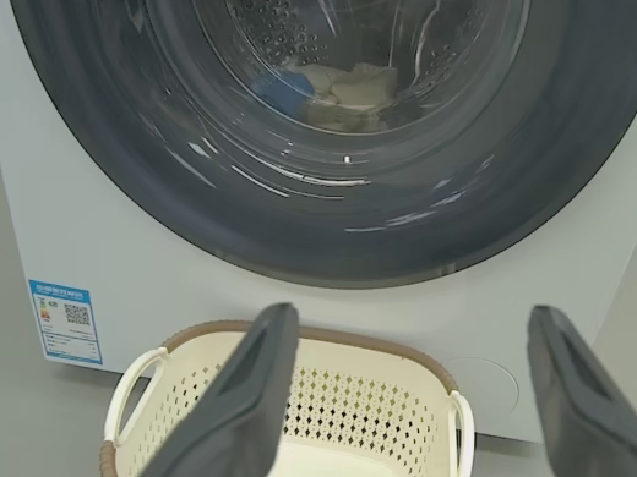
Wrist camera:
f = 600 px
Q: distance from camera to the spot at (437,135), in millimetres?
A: 517
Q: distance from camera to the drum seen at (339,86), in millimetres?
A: 551
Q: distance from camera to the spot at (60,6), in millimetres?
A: 478
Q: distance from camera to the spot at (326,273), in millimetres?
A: 542
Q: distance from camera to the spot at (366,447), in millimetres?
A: 661
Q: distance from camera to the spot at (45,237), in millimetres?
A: 642
